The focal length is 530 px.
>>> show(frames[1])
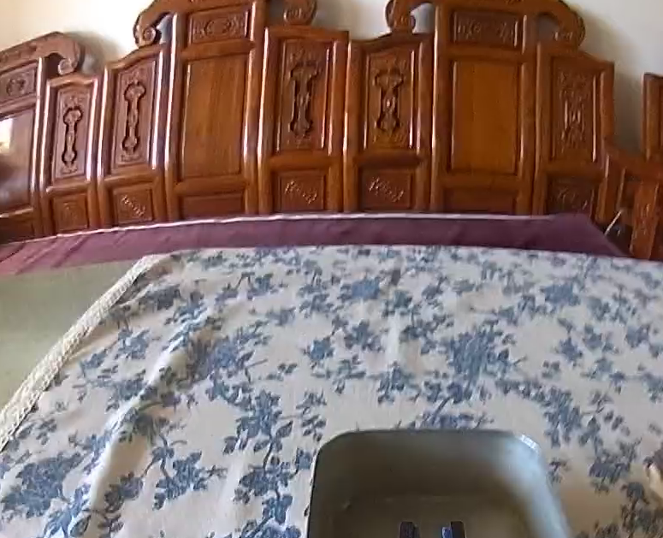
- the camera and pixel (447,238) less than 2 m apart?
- Yes
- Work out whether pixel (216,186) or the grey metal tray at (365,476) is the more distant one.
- Pixel (216,186)
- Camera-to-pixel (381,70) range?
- 1.31 m
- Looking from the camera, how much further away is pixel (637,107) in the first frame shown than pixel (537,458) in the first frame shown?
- 1.03 m
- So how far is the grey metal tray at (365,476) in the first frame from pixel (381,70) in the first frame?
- 1.22 m
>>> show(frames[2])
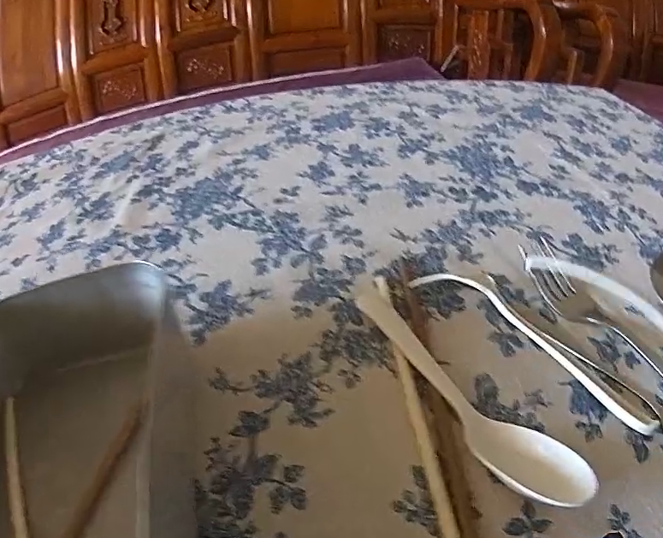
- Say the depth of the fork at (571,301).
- 0.27 m
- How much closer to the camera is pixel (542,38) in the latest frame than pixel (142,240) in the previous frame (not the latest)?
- 0.52 m
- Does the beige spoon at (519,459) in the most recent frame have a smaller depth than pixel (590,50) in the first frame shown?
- Yes
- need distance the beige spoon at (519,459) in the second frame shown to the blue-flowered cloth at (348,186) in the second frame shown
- 0.27 m
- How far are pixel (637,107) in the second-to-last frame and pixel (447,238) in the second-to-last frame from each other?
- 0.75 m
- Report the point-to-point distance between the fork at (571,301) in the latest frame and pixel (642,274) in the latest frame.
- 0.07 m
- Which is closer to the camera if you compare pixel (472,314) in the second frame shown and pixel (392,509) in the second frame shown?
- Pixel (392,509) in the second frame shown
